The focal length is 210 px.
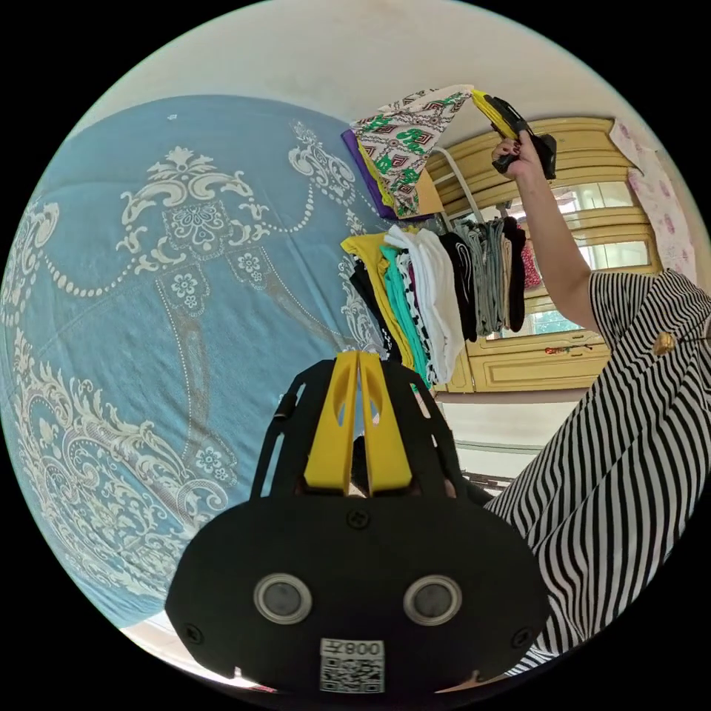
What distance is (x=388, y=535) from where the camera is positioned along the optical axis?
0.043 m

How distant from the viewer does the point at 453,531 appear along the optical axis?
0.042 meters

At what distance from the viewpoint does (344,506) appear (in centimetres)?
5.0

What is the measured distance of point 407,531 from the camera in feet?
0.143

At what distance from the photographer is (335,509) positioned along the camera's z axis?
49 millimetres

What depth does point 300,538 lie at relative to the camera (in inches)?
1.63
